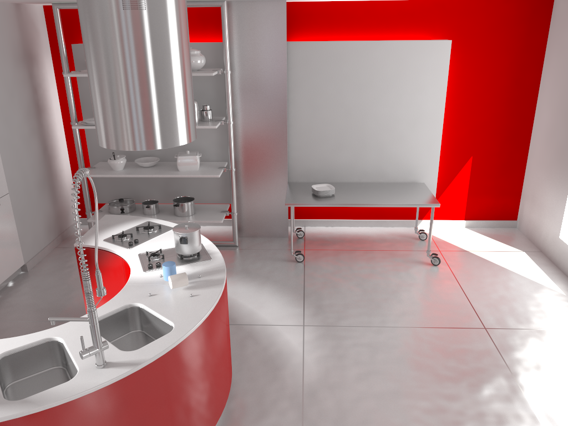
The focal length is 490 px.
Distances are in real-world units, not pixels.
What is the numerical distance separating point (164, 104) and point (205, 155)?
2637mm

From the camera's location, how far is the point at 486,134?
18.7ft

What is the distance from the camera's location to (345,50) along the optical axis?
514 centimetres

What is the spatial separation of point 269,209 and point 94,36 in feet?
10.5

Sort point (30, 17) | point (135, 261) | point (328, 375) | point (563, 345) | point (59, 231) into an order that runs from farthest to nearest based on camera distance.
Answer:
point (59, 231) > point (30, 17) > point (563, 345) > point (328, 375) > point (135, 261)

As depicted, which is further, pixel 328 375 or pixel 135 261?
pixel 328 375

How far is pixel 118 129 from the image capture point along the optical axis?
2.98m

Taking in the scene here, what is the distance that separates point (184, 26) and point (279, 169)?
2.69 meters

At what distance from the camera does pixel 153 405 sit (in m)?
2.43

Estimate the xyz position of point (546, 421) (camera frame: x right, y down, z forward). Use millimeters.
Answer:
(1657, 1320, 3109)

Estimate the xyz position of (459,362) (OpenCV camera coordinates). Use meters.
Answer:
(1.31, 1.11, 3.66)

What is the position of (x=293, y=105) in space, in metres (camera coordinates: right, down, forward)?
(0.10, -1.17, 5.37)

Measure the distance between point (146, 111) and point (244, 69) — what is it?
2451mm

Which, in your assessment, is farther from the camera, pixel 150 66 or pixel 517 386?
pixel 517 386

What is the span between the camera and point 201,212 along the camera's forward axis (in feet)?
18.1

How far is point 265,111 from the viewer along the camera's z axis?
17.5 feet

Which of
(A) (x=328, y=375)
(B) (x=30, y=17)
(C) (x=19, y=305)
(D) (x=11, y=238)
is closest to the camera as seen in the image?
(A) (x=328, y=375)

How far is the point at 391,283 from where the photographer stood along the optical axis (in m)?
4.80

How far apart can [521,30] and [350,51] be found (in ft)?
6.16

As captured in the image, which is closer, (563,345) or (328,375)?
(328,375)

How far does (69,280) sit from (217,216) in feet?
5.33

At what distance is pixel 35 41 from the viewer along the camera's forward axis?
17.2 feet

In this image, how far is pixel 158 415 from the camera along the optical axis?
8.09 ft
